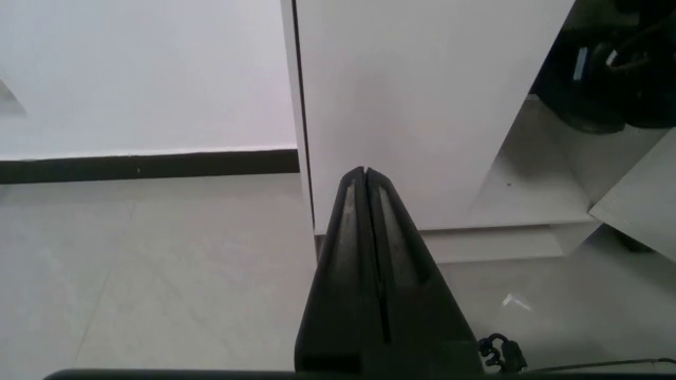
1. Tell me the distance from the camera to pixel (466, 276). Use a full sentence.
The estimated depth of pixel (466, 276) from the camera is 24.8 inches.
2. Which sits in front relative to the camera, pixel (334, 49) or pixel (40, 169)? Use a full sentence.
From the camera's viewpoint, the closer of pixel (334, 49) and pixel (40, 169) is pixel (334, 49).
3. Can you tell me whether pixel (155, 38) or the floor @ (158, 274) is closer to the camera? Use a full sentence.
Of pixel (155, 38) and the floor @ (158, 274), the one in front from the camera's view is pixel (155, 38).
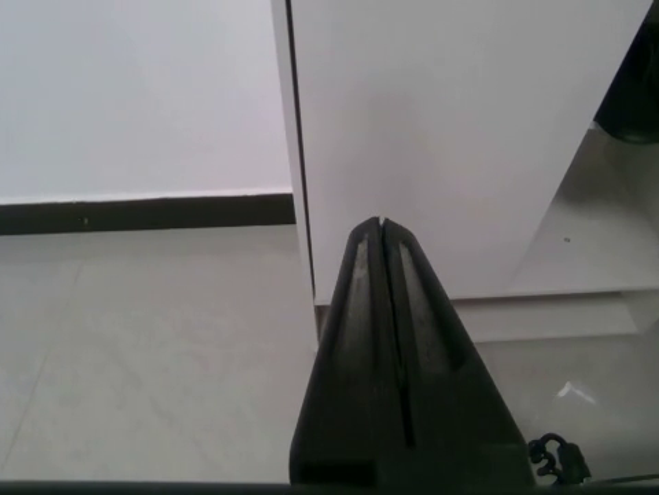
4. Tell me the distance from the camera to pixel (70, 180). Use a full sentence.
The estimated depth of pixel (70, 180) from the camera is 27.1 inches.
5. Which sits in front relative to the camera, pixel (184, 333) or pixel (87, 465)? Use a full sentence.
From the camera's viewpoint, the closer of pixel (184, 333) and pixel (87, 465) is pixel (87, 465).
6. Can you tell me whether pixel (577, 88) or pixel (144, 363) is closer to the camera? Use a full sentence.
Of pixel (577, 88) and pixel (144, 363), the one in front from the camera's view is pixel (577, 88).
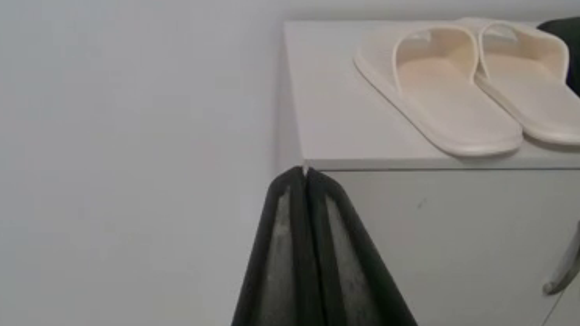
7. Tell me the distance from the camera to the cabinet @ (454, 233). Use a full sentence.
The estimated depth of the cabinet @ (454, 233) from the camera is 15.6 inches.
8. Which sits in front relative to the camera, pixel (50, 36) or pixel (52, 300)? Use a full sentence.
From the camera's viewpoint, the closer of pixel (50, 36) and pixel (52, 300) is pixel (50, 36).
